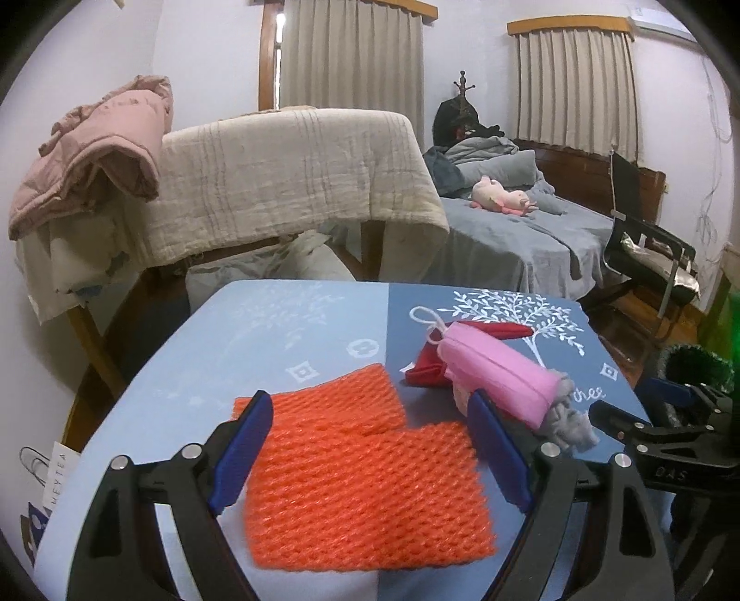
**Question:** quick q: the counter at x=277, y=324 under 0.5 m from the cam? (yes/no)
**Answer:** Yes

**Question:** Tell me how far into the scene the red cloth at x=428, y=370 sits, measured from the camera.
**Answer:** 0.237 m

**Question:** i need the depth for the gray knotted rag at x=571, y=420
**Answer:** 0.169 m

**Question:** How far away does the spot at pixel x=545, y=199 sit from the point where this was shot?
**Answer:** 1.340 m

